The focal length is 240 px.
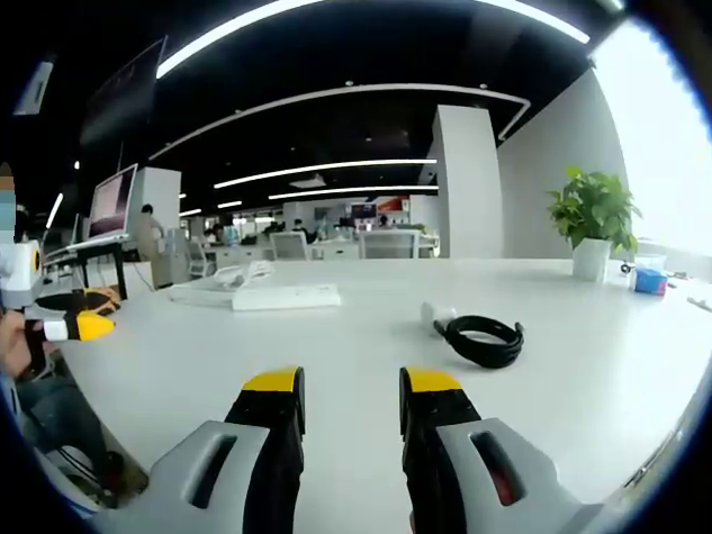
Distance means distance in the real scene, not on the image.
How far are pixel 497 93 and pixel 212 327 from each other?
11.162 ft

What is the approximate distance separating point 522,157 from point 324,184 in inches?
152.04

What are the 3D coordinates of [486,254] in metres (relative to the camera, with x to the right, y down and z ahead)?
(1.783, -0.167, 2.914)

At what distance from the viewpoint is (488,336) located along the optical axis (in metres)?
0.268

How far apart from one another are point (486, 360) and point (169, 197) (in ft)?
17.507

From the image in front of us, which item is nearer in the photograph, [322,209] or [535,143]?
[535,143]

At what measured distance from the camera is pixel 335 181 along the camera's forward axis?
496.9 cm

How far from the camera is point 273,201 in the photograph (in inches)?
192.91

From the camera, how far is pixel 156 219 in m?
3.279

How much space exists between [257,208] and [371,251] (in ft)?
13.087

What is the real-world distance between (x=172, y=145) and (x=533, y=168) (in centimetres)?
563.3

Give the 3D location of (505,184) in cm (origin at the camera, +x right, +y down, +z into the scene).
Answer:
(239.6, -130.9, 310.8)

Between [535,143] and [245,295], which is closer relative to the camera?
[245,295]

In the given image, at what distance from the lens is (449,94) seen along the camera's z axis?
2.325m

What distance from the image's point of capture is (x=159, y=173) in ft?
10.640

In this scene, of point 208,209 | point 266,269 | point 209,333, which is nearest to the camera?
point 209,333

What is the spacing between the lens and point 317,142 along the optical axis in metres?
3.819

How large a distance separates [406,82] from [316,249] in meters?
2.334

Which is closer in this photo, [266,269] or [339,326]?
[339,326]

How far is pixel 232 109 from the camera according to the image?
2.482m

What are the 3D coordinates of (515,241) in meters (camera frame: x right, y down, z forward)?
(2.381, -0.383, 2.967)

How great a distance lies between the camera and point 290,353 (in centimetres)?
27.4

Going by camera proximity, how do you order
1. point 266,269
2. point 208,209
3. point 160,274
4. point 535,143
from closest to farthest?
point 266,269 → point 535,143 → point 160,274 → point 208,209
